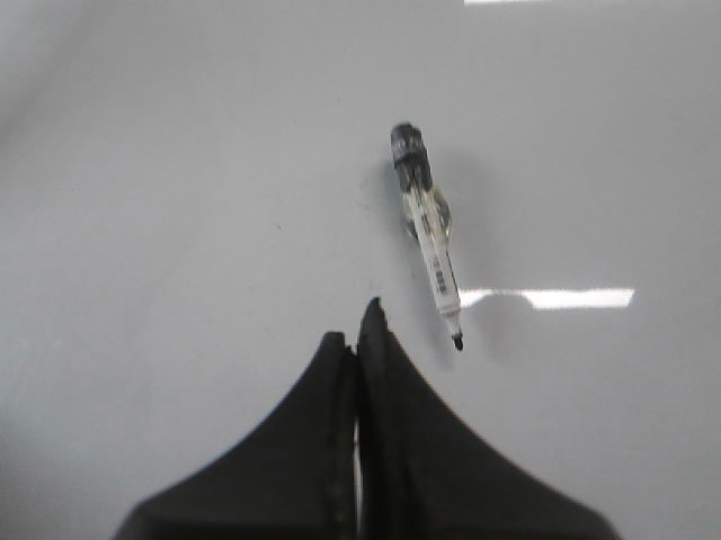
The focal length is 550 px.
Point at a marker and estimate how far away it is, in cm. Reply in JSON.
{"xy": [424, 203], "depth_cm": 33.4}
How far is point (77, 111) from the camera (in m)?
0.382
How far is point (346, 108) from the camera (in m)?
0.373
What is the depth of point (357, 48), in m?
0.379
